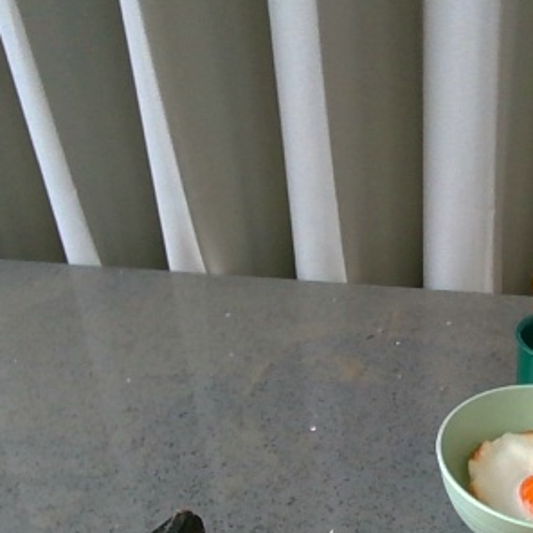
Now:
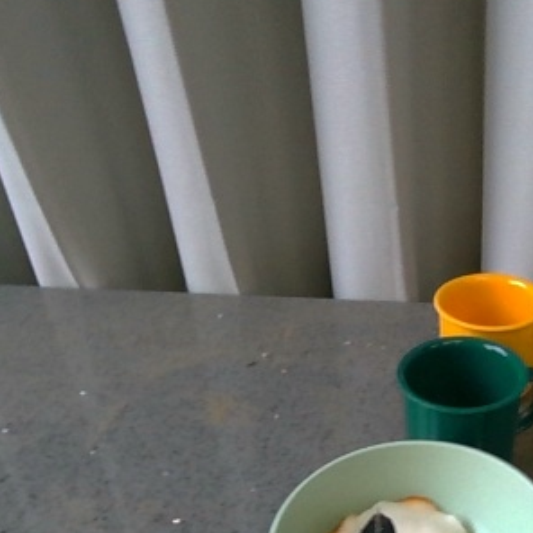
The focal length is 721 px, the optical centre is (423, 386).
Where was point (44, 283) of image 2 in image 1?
[175, 268]
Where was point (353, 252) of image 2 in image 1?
[450, 249]
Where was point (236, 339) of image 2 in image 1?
[351, 317]
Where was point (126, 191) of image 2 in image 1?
[255, 191]
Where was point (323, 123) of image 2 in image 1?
[436, 137]
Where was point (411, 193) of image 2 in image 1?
[505, 199]
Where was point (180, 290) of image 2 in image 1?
[294, 278]
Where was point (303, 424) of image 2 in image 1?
[421, 383]
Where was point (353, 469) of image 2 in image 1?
[488, 404]
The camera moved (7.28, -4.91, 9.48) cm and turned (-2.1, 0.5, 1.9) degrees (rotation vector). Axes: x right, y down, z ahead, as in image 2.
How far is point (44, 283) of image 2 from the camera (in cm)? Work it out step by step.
In image 1: (175, 268)
Lens distortion: small
With the camera's turn undone = (175, 268) rotated by (2.1, -0.5, -1.9) degrees = (162, 249)
Shift in x = 162 - 44 = 118 px
Pixels from centre = 162 - 423 = -261 px
Depth = (focal length × move right - pixels from centre × move ahead) / shift = (721 × 7.28 - (-261) × 9.48) / 118 = (5248.88 - (-2474.28)) / 118 = 7723.16 / 118 = 65.5 cm
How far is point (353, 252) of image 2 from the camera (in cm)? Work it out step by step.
In image 1: (450, 249)
Lens distortion: small
With the camera's turn undone = (450, 249) rotated by (2.1, -0.5, -1.9) degrees = (439, 221)
Shift in x = 439 - 353 = 86 px
Pixels from centre = 439 - 423 = 16 px
Depth = (focal length × move right - pixels from centre × move ahead) / shift = (721 × 7.28 - 16 × 9.48) / 86 = (5248.88 - 151.68) / 86 = 5097.2 / 86 = 59.3 cm
